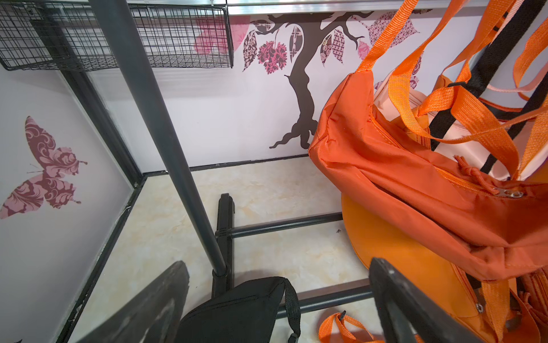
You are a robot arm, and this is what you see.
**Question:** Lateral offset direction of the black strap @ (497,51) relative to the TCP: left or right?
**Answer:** Right, as far as I can tell.

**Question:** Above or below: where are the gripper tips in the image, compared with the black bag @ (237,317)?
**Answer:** The gripper tips appear above the black bag @ (237,317) in the image.

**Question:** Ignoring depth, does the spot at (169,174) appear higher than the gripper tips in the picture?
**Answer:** Yes.

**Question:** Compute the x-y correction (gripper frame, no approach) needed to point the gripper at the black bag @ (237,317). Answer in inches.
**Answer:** It's 2.4 in to the left and 9.7 in down.

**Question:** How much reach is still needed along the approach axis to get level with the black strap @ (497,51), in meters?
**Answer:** Something like 0.197 m.

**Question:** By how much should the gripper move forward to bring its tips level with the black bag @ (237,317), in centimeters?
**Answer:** 10.4 cm more.

